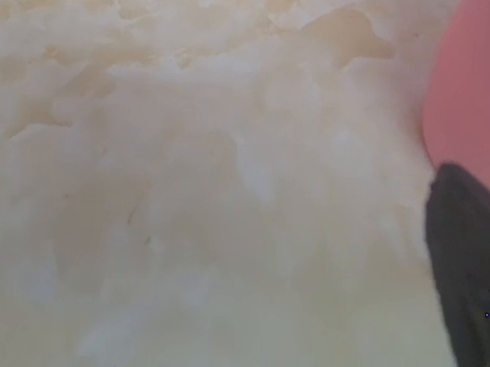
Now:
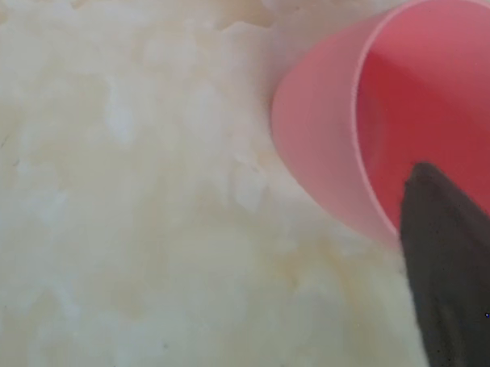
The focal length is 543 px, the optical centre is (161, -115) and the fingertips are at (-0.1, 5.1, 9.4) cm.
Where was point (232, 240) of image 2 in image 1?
[424, 300]
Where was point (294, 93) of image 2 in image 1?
[446, 101]
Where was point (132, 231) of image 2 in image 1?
[301, 306]
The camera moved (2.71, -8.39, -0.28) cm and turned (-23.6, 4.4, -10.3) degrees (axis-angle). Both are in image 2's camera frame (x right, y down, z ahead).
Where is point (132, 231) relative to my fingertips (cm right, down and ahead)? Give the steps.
Match in image 1: (301, 306)
Lens distortion: small
Without the rotation = (301, 306) rotated by (23.6, -4.4, 10.3) degrees = (191, 31)
Shift in y = 31 - 231 = -200 px
Pixels from centre = 31 - (-115) = 146 px
Depth = (focal length * move down - pixels from centre * move ahead) / shift = (543 * (-8.39) - 146 * (-0.28)) / (-200) = (-4555.77 - (-40.88)) / (-200) = -4514.89 / (-200) = 22.6 cm
Right of the camera ≈ -1.2 cm
Down from the camera ≈ 13.5 cm
From the fingertips = (right, down, depth) - fingertips = (-1.2, 13.5, 22.6) - (-0.1, 5.1, 9.4) = (-1.1, 8.4, 13.2) cm
Would the fingertips close on that exact spot? no
